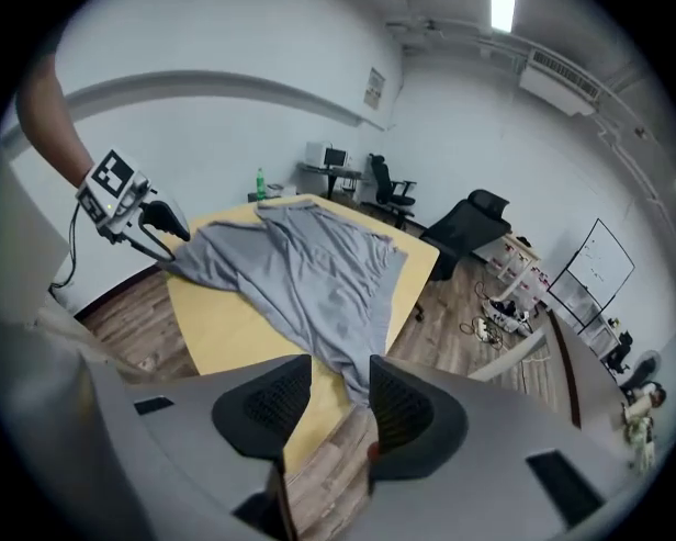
1. At what distance from the camera does pixel (231, 177) appear (inches)?
50.9 inches
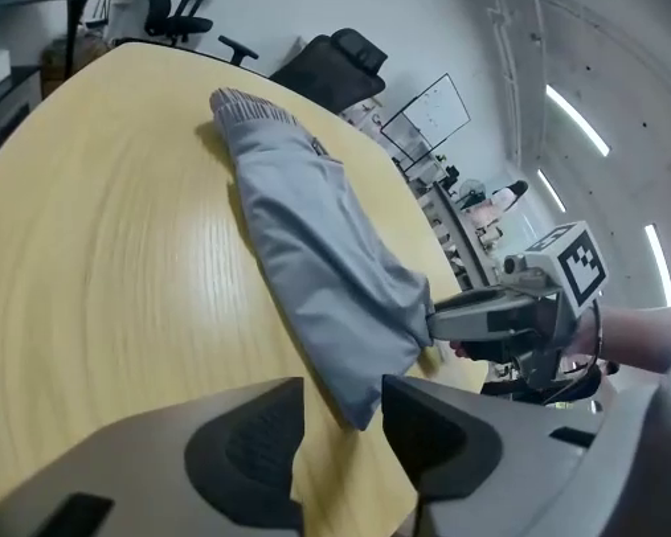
2. At what distance from the camera does pixel (465, 114) appear (inches)?
111.3 inches
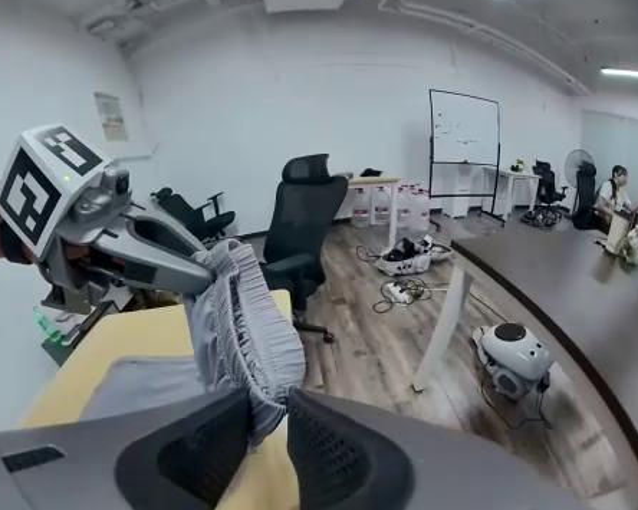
3. At what distance from the camera does pixel (303, 102) appear (inches)?
106.4 inches
